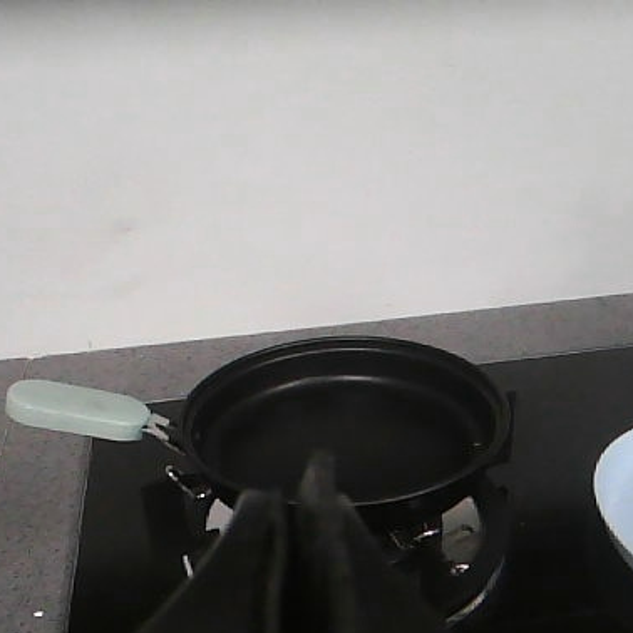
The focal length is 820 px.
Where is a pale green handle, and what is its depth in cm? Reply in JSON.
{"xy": [39, 402], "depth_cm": 37.8}
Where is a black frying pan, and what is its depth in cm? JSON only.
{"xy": [411, 419], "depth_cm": 45.0}
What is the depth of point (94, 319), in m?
0.670
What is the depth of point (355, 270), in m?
0.686
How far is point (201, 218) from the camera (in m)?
0.643
